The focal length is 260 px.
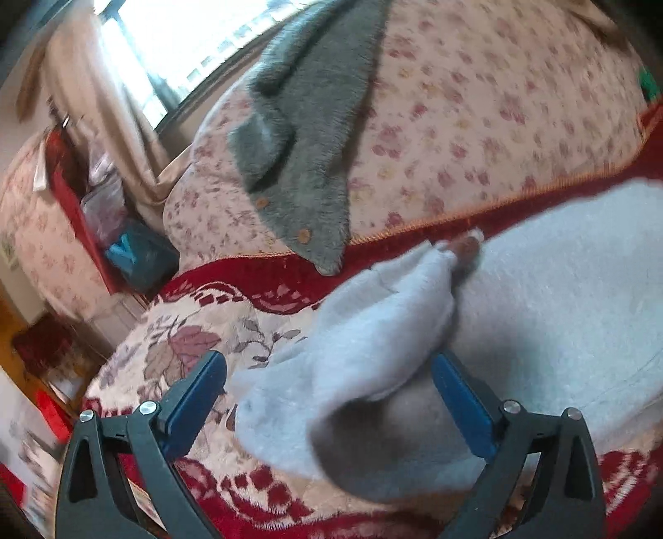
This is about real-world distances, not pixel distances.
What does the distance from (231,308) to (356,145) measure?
38.5 cm

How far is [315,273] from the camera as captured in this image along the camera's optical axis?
0.470 metres

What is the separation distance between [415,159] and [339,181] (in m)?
0.142

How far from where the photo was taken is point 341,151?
407mm

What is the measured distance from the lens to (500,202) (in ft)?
1.110

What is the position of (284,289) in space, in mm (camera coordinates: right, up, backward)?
(-88, -20, -483)

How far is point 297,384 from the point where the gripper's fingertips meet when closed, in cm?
11.4

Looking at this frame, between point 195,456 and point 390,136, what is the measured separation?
599 mm

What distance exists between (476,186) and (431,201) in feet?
0.277

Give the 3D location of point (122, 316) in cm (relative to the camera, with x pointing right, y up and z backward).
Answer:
(-105.5, -19.3, -96.8)

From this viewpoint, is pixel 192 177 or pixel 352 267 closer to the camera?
pixel 352 267

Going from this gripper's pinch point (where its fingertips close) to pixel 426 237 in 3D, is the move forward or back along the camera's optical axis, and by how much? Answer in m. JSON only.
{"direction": "forward", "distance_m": 0.264}

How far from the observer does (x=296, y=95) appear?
0.406m

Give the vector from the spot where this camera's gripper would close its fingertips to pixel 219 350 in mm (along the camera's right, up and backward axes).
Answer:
(-180, -83, -249)

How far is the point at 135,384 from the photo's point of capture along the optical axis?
30.7 centimetres

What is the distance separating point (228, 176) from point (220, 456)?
583mm

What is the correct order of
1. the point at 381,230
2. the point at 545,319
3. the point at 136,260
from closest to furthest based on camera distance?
the point at 545,319, the point at 381,230, the point at 136,260

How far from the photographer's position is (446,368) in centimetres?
9.5

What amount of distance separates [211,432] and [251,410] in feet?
0.474

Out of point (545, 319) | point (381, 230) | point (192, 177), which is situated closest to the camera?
point (545, 319)

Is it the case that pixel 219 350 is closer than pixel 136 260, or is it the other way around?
pixel 219 350

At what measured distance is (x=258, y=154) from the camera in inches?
17.37

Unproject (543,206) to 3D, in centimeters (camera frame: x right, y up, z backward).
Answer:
(35.4, 11.9, -29.7)

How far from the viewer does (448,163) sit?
0.364 metres

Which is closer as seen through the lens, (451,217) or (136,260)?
(451,217)

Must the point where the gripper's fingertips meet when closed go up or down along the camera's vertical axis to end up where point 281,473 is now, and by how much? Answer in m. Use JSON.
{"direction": "down", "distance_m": 0.153}

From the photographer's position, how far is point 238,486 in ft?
0.637
